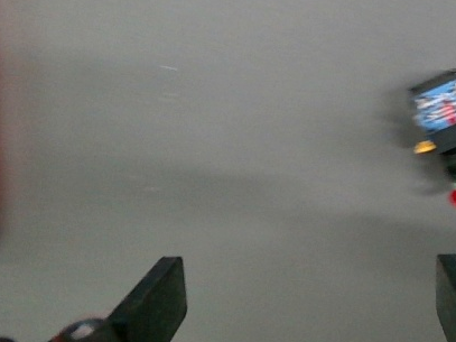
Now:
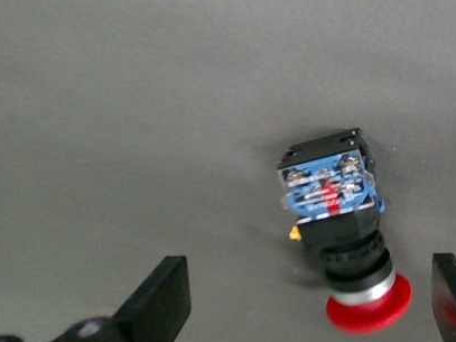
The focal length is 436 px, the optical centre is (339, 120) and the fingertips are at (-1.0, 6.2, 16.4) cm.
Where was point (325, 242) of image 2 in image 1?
[448, 145]
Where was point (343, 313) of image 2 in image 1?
out of view
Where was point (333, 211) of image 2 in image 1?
[452, 121]
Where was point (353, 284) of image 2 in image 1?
out of view
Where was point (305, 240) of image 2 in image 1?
[434, 144]
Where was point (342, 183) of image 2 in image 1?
out of view
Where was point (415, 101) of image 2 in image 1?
out of view
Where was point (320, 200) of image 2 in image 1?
[443, 115]
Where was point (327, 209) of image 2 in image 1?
[448, 120]
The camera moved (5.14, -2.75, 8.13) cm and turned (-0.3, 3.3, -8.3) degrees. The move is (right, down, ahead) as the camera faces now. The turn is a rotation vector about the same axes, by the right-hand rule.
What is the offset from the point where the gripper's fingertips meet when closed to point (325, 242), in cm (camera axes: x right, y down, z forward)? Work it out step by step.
Same point in image 1: (448, 145)
Lens distortion: small
With the camera's turn undone = (448, 145) rotated by (0.3, -3.3, 8.3) degrees = (417, 156)
Disparity in x = 417 - 325 = 92 px
Pixels from centre = 417 - 339 = 78 px
Depth = (focal length × move right - pixels from centre × move ahead) / disparity = (436 × 5.14 - 78 × 8.13) / 92 = (2241.04 - 634.14) / 92 = 1606.9 / 92 = 17.5 cm
Right of the camera = (x - centre x) × depth / focal length = (325 - 339) × 17.5 / 436 = -0.6 cm
Down from the camera = (y - centre y) × depth / focal length = (242 - 120) × 17.5 / 436 = 4.9 cm
Offset = (right, down, depth) - fingertips = (-0.6, 4.9, 17.5) - (-1.0, 6.2, 16.4) = (0.4, -1.3, 1.1) cm
Between the fingers? maybe
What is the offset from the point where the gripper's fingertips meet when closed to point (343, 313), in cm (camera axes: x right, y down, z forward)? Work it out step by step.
Same point in image 1: out of view, so can't triangulate
Estimated depth ≈ 17.8 cm
Right of the camera = (x - centre x) × depth / focal length = (343 - 339) × 17.8 / 436 = 0.2 cm
Down from the camera = (y - centre y) × depth / focal length = (313 - 120) × 17.8 / 436 = 7.9 cm
Offset = (right, down, depth) - fingertips = (0.2, 7.9, 17.8) - (-1.0, 6.2, 16.4) = (1.2, 1.7, 1.4) cm
Between the fingers? no
